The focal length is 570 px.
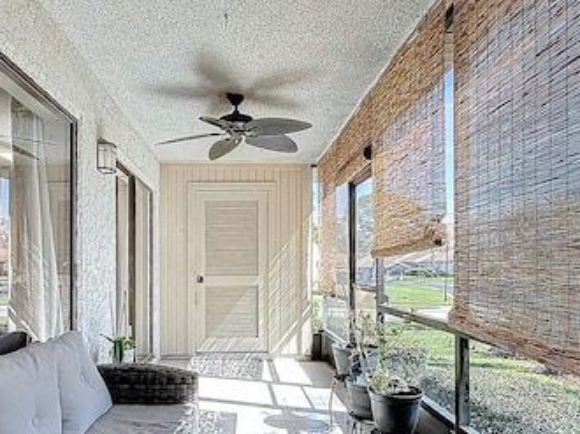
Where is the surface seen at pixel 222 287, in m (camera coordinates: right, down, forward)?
(-0.88, 0.91, 7.17)

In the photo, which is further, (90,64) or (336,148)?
(336,148)

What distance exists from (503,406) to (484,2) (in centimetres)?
169

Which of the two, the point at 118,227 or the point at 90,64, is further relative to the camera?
the point at 118,227

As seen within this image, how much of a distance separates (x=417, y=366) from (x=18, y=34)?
2.97m

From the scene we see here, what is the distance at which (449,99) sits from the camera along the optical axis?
10.1 feet

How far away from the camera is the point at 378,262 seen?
4731mm

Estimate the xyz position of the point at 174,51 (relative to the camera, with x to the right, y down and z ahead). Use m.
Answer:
(-0.74, -1.03, 3.70)

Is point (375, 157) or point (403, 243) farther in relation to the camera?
point (375, 157)

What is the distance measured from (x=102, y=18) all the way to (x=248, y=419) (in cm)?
294

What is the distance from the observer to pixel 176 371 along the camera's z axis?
291 centimetres

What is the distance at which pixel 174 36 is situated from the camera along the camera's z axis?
345cm

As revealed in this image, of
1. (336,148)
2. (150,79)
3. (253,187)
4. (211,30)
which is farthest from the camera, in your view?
(253,187)

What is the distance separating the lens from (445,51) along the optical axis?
310 centimetres

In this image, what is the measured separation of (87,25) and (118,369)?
193 centimetres

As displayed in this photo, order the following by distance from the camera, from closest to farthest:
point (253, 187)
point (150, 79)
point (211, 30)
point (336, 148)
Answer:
point (211, 30) → point (150, 79) → point (336, 148) → point (253, 187)

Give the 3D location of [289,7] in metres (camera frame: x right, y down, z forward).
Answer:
(-0.02, -1.06, 3.11)

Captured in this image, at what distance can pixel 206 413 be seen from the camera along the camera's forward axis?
435 centimetres

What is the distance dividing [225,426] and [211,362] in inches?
103

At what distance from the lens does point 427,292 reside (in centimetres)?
345

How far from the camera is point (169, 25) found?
3.30 m

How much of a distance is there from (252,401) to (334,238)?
213cm

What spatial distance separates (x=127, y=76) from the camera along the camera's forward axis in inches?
162
